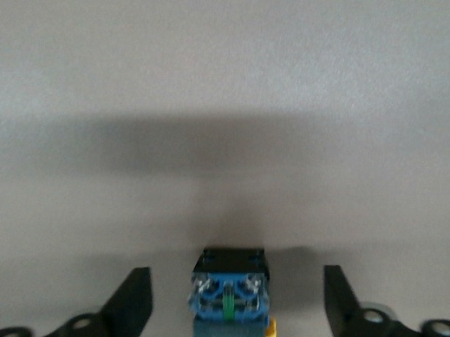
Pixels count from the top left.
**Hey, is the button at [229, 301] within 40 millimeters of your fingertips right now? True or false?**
true

